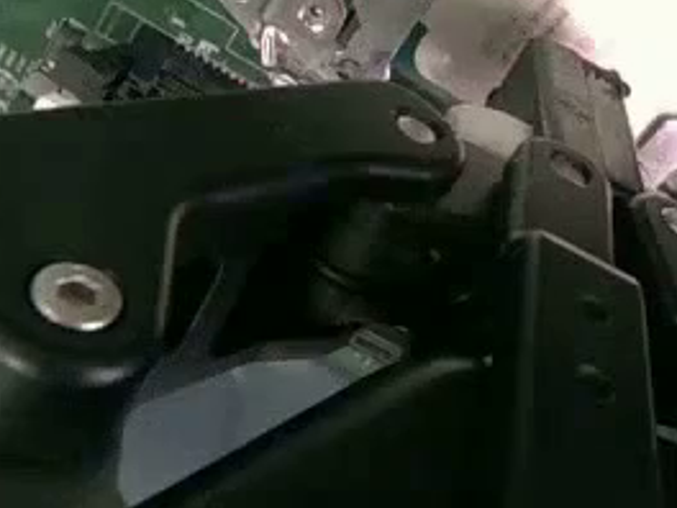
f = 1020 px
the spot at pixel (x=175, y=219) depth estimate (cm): 8.6
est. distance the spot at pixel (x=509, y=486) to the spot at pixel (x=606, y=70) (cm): 10.2
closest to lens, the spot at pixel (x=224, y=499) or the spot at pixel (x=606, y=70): spot at pixel (x=224, y=499)
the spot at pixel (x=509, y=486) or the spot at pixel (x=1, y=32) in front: spot at pixel (x=509, y=486)
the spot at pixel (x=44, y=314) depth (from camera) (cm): 7.3
